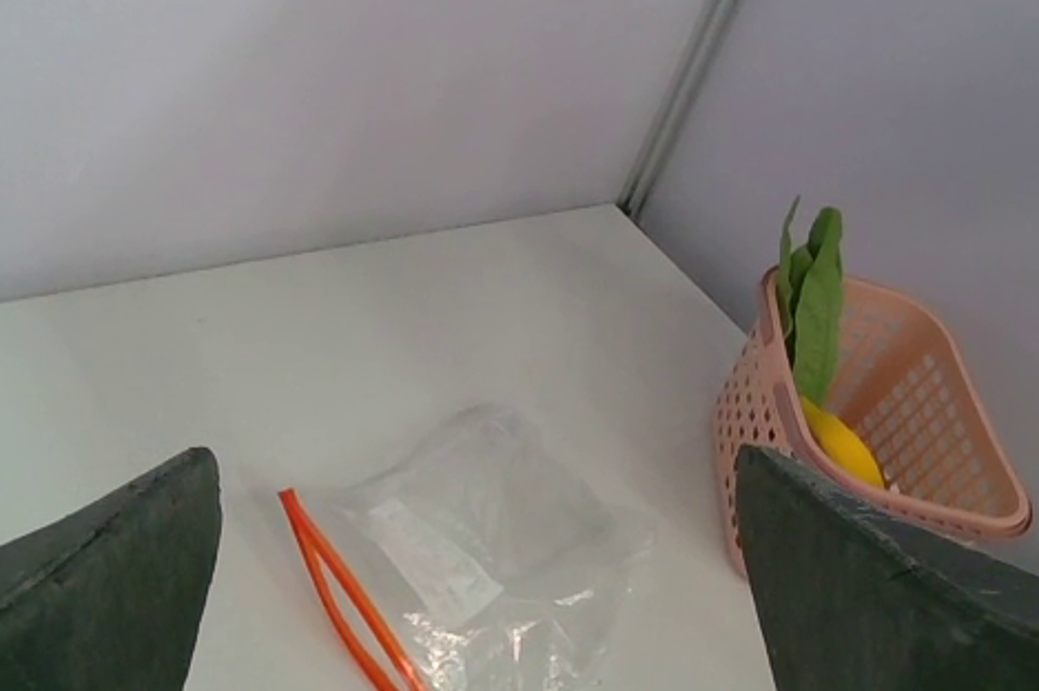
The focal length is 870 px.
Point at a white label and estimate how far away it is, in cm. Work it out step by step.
Location: (435, 568)
Endpoints: (372, 508), (476, 612)
Size in pixels = sqrt((476 - 372)^2 + (612 - 508)^2) = 147 px
Actual size ≈ 11.1 cm
Distance = focal length * actual size / size in pixels = 870 * 11.1 / 147 = 65.7 cm
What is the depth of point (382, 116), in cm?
85.6
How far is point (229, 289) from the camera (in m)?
0.844
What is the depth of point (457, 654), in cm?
63.1
